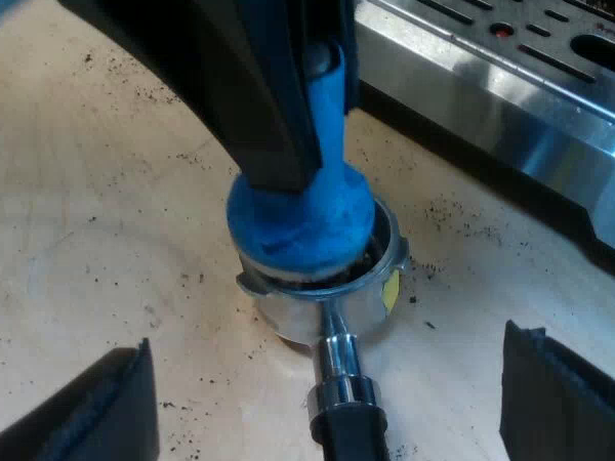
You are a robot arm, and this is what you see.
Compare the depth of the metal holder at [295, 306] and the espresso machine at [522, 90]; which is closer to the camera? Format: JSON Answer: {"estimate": "metal holder"}
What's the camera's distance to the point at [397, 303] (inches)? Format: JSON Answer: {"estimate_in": 10.1}
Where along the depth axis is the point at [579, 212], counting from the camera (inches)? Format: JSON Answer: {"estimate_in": 10.4}
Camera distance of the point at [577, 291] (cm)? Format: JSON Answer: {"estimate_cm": 25.9}
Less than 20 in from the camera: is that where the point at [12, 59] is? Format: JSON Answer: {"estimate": true}
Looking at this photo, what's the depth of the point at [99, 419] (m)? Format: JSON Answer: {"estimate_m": 0.082}
